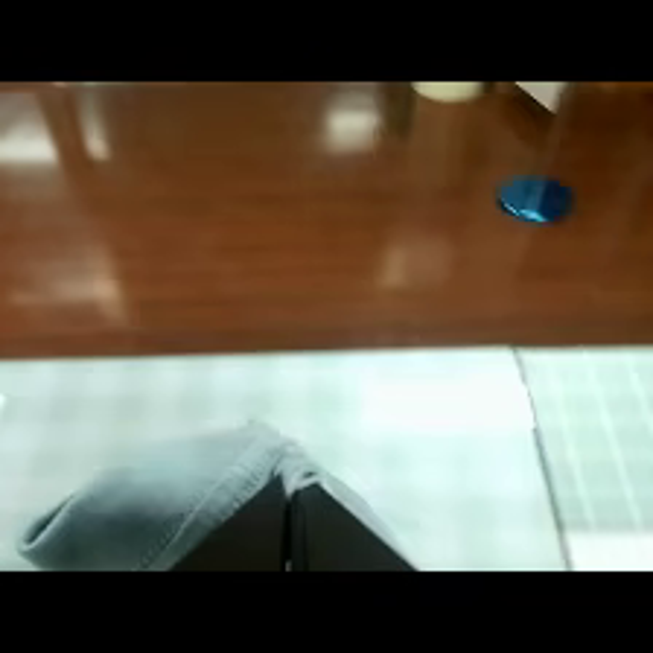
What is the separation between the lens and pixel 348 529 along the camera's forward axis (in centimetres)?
15.4
